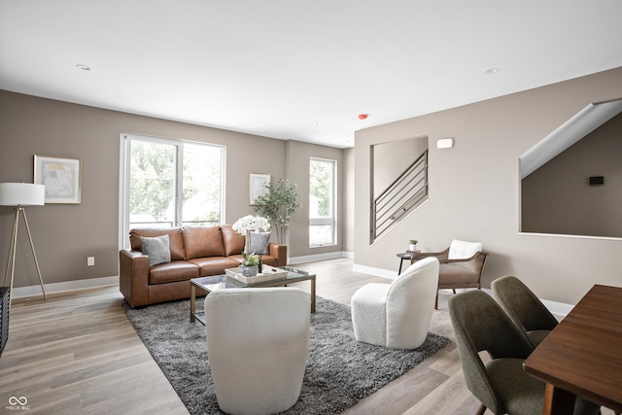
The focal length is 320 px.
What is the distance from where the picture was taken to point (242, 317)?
5.53ft

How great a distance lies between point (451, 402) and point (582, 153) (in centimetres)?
489

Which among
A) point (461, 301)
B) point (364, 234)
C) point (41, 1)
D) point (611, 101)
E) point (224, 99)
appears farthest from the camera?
point (364, 234)

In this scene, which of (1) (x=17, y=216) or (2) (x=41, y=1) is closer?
(2) (x=41, y=1)

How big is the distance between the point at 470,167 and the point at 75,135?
5.64 meters

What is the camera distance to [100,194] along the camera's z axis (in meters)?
4.76

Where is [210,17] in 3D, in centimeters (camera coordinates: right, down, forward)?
(-80, -151, 251)

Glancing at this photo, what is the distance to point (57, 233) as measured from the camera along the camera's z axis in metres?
4.43

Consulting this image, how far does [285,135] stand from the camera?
6.58 m

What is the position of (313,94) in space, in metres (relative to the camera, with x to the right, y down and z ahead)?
(0.03, -1.50, 4.21)

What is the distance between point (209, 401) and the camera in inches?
76.9

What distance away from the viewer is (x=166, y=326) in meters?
3.19

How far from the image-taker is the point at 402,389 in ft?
7.02

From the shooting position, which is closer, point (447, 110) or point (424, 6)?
point (424, 6)

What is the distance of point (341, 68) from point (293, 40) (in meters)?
0.75

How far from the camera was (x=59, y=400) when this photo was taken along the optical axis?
6.56 ft

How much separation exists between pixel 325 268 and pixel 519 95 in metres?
4.18

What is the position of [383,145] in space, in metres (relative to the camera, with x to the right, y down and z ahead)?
(1.57, -1.35, 6.89)

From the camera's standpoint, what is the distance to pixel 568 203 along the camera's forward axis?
5.02m

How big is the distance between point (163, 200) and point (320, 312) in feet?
11.1

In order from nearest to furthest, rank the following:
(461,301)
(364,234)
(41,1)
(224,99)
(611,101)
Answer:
(461,301) < (41,1) < (611,101) < (224,99) < (364,234)

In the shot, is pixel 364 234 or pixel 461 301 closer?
pixel 461 301

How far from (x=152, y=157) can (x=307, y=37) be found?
367 cm
